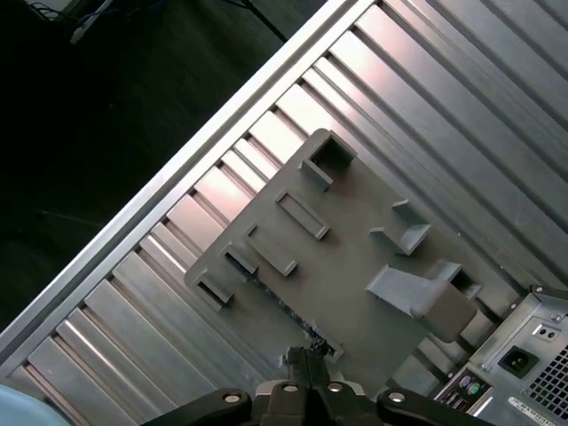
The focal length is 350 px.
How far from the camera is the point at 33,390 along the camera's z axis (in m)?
0.34

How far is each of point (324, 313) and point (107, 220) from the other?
1.03 meters

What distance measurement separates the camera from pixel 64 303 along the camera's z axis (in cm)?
35.0

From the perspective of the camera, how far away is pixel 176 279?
0.35m

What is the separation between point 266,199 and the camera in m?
0.35

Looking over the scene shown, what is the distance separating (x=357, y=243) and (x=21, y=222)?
125.8 centimetres

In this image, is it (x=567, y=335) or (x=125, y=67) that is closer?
(x=567, y=335)

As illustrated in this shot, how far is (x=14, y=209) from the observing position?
1173mm

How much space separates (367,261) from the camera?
1.139 feet

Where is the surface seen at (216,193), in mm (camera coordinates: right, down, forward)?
(-67, -25, 356)

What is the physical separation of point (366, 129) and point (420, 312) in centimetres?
21.1

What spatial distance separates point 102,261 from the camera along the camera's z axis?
1.157 ft

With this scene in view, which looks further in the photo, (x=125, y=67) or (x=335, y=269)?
(x=125, y=67)

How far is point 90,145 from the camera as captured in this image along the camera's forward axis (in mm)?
1185

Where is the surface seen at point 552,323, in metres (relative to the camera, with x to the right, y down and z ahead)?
(0.245, 0.096, 0.316)

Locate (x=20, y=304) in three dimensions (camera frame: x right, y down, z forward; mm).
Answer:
(-869, 289, 1154)

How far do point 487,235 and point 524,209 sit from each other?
47 millimetres

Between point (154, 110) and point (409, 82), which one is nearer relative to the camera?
point (409, 82)

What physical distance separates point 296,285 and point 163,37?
3.905 ft

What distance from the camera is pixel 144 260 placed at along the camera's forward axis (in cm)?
35.4

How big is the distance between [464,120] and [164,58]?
1.13 metres

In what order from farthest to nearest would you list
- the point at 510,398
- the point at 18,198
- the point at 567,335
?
the point at 18,198 → the point at 567,335 → the point at 510,398

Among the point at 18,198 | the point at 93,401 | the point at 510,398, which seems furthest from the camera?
the point at 18,198
